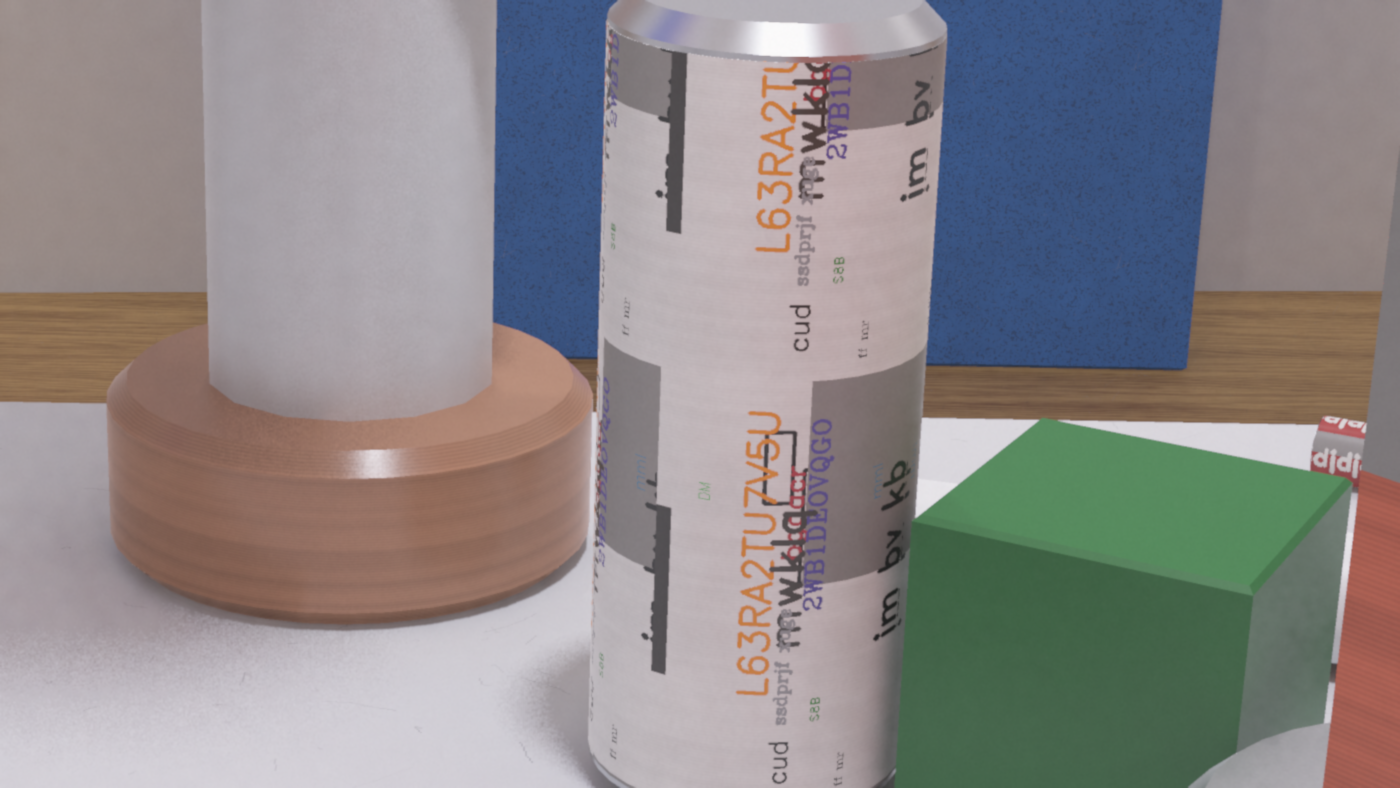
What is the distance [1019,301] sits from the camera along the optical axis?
8.679ft

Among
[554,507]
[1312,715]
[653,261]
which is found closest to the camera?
[653,261]

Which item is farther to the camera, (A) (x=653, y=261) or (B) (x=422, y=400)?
(B) (x=422, y=400)

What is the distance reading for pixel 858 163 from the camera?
1.411 feet

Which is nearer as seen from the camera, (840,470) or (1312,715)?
(840,470)

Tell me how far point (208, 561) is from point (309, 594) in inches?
0.81

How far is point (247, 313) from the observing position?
0.543m

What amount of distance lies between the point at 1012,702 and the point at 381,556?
0.136 metres

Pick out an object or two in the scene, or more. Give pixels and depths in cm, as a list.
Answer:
- cube (1115, 613): 44.0 cm

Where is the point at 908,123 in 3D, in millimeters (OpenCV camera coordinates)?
(32, -41, 434)

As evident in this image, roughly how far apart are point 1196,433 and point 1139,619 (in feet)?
0.743

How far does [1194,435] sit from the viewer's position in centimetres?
65.7

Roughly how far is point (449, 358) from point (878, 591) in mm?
125

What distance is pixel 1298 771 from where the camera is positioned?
41.8 cm

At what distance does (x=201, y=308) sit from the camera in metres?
2.750

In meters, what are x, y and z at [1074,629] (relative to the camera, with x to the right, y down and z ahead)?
(0.058, 0.037, 0.444)

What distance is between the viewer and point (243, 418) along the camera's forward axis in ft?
1.782

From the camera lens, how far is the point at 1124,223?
2.625 meters
